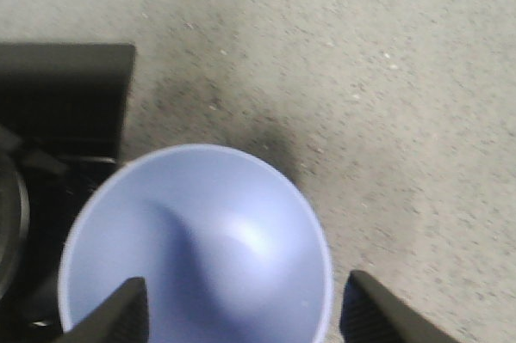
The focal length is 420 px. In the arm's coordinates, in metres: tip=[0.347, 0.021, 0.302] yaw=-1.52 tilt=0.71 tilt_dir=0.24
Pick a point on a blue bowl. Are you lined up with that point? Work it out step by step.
Blue bowl: at (221, 235)
Where the gripper would land if lowered straight down: (293, 321)
Gap right in the picture ~ -0.045 m
Gap up in the picture ~ 0.057 m
Picture right, in the arm's axes = (cos(yaw), sin(yaw)) = (cos(-1.52), sin(-1.52)) = (0.051, -0.999)
Picture up, in the arm's axes = (-sin(yaw), cos(yaw)) = (0.999, 0.051)
Move = gap right * picture right + gap up * picture up = -0.045 * (0.051, -0.999) + 0.057 * (0.999, 0.051) = (0.055, 0.048) m
New position = tip + move = (0.347, 0.021) + (0.055, 0.048) = (0.402, 0.069) m
Distance to move = sqrt(0.055**2 + 0.048**2) = 0.073 m
Lined up (within 0.02 m)? 0.073 >= 0.02, so no
